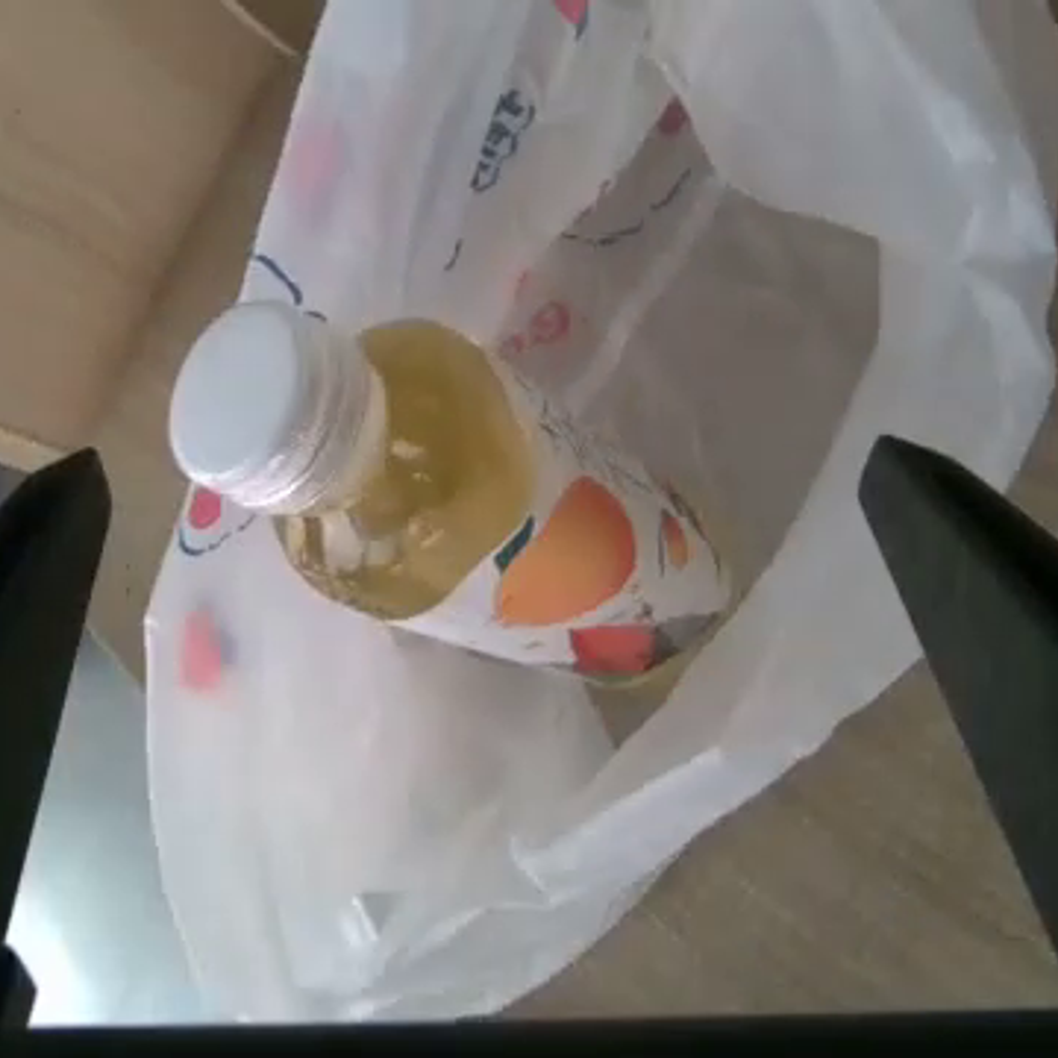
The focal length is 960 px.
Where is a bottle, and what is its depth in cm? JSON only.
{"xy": [471, 518], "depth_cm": 19.3}
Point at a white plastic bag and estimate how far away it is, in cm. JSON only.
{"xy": [706, 195], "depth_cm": 33.2}
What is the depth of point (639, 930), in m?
0.282
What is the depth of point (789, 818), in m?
0.264
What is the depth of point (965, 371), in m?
0.227
